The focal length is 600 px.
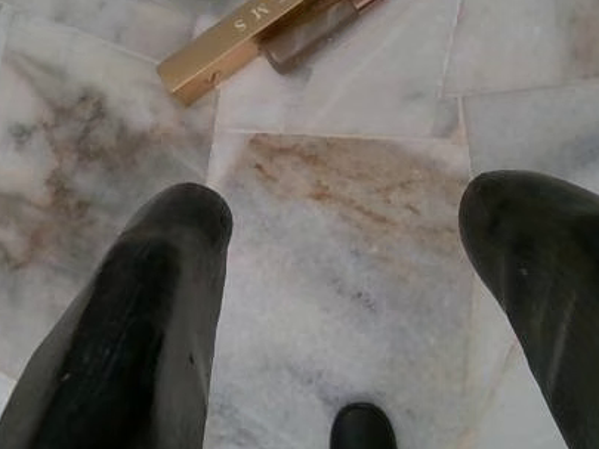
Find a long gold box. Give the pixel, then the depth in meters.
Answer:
[280,3], 0.722 meters

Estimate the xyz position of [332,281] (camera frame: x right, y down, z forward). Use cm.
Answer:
(3.9, 6.8, 71.7)

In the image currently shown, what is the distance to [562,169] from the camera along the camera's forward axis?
69.9 cm

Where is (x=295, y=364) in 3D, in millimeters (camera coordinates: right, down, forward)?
(-5, 163, 708)

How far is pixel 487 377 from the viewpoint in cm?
67.4

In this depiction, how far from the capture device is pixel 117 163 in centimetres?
78.5

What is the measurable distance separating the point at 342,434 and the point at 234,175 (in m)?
0.332

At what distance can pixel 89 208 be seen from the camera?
782mm

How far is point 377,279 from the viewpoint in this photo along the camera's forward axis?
708mm

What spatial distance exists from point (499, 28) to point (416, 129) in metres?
0.167

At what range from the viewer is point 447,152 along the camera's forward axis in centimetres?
72.0

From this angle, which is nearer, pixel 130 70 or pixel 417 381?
pixel 417 381

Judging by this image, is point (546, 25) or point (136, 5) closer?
point (546, 25)

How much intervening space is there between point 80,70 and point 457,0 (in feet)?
1.699

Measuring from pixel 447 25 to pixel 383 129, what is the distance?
0.158 meters

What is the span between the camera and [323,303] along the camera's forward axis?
71.4 cm

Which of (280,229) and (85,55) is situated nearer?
(280,229)

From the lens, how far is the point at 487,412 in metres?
0.670
